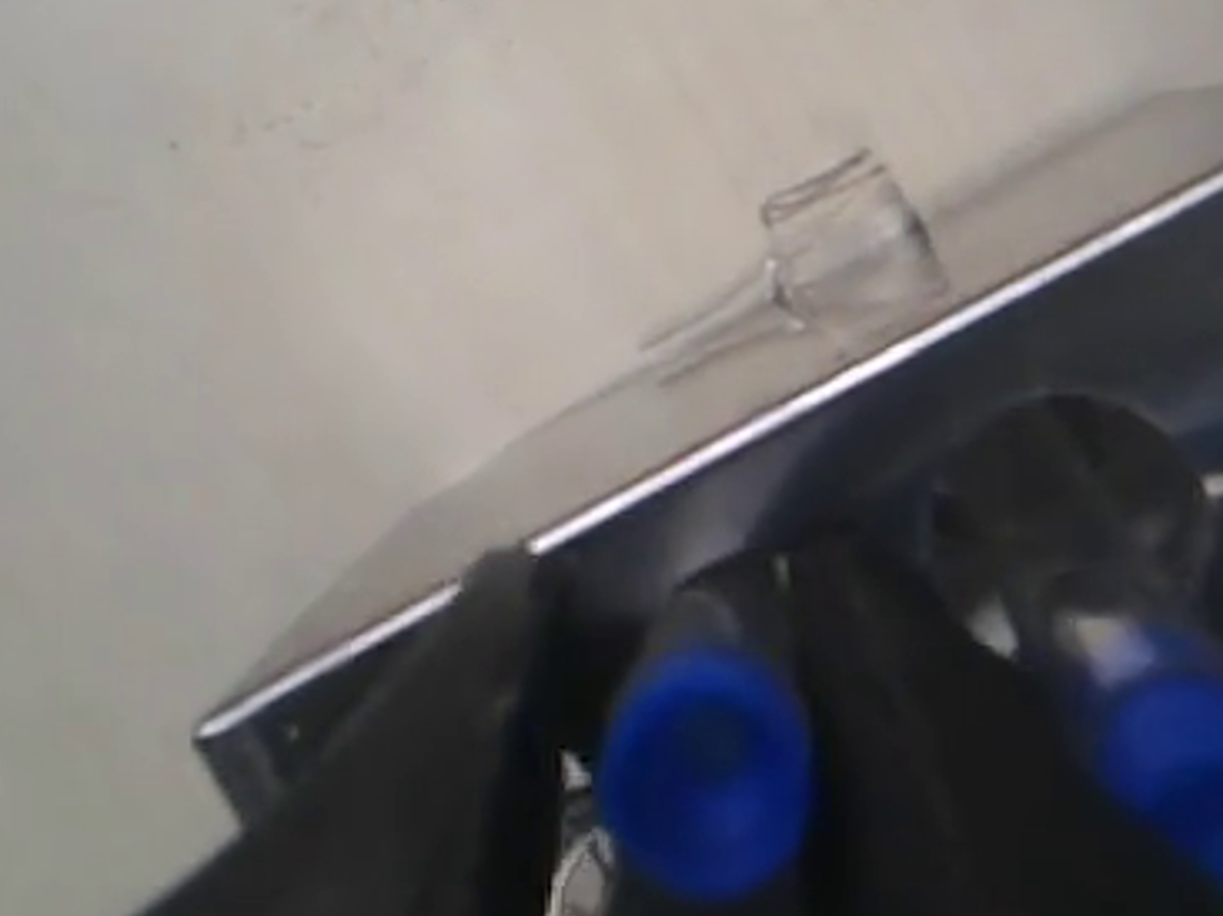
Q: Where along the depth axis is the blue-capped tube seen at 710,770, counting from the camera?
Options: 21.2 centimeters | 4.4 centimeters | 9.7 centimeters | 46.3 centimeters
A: 9.7 centimeters
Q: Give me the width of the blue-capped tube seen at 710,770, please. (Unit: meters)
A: 0.013 meters
